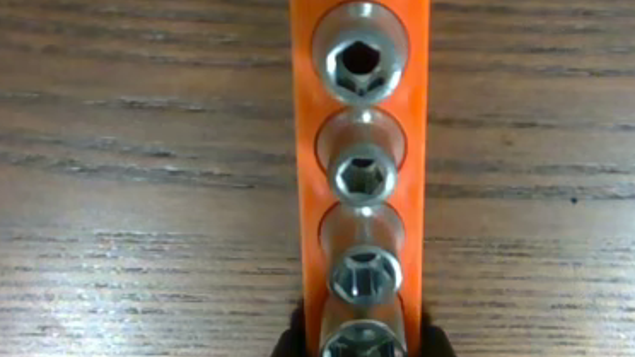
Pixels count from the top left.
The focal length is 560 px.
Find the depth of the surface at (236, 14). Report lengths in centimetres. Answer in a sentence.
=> Seen from the camera, the surface at (236, 14) lies at a depth of 7.6 cm.
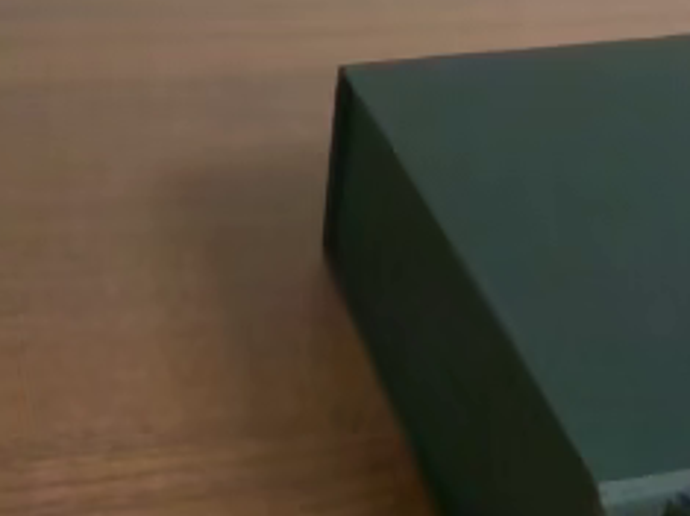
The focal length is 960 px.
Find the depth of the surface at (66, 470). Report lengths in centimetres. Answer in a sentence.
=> Seen from the camera, the surface at (66, 470) lies at a depth of 29.0 cm.
